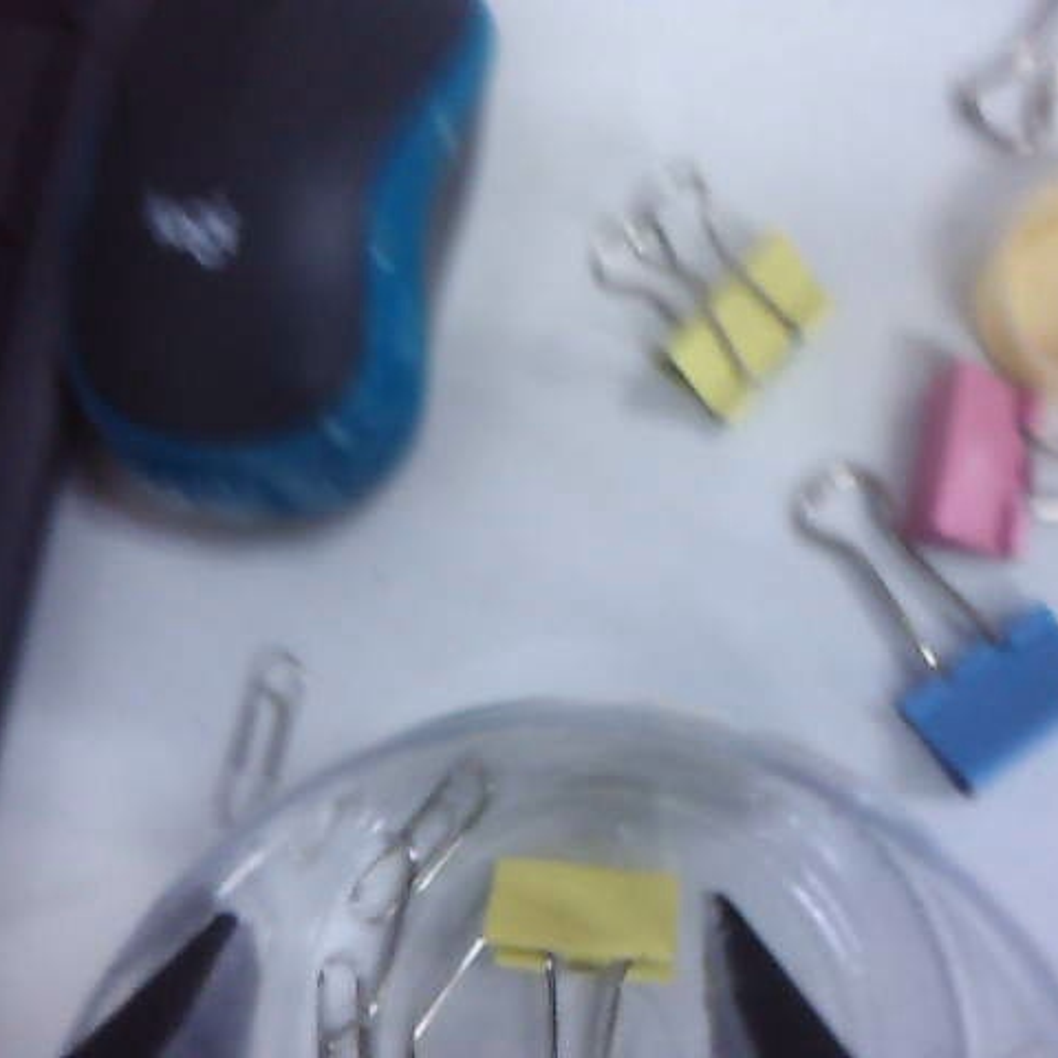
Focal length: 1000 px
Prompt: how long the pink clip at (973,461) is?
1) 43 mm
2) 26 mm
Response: 2

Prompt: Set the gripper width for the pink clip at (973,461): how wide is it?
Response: 16 mm

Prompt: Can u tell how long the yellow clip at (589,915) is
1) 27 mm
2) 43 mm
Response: 1

